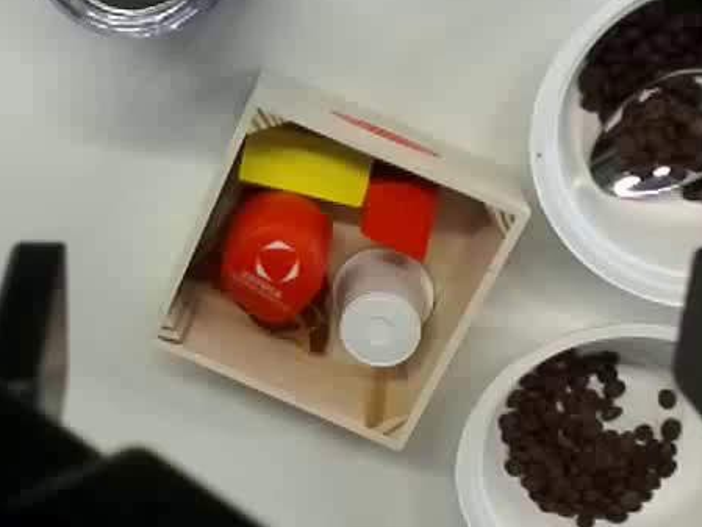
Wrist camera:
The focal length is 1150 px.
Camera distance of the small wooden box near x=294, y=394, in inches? 22 inches
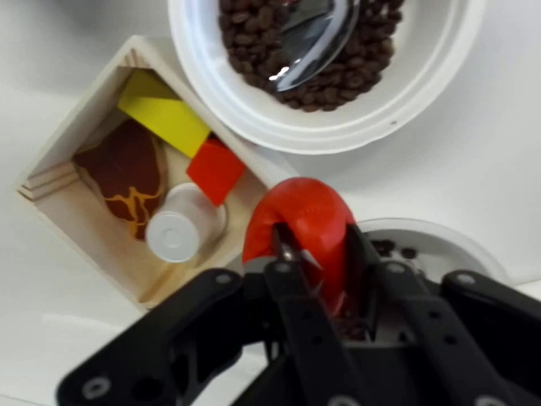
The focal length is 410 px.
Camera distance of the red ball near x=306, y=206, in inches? 6 inches
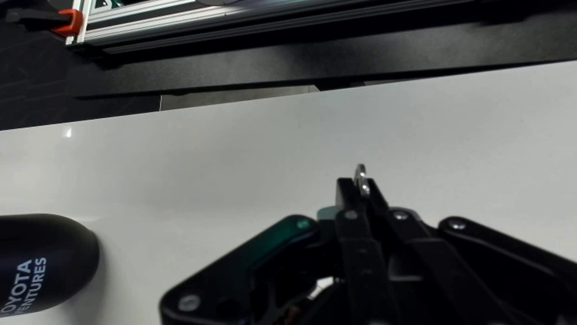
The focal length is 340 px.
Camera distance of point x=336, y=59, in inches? 13 inches
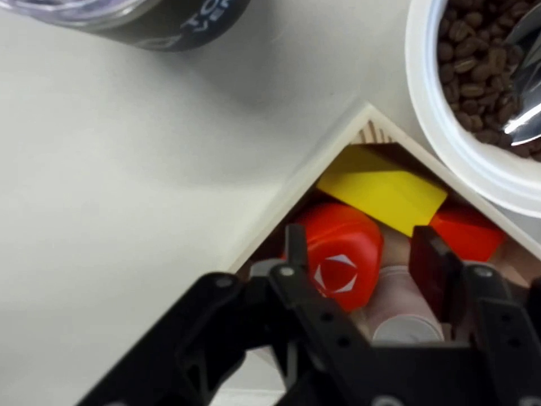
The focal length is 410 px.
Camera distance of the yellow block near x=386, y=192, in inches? 8 inches
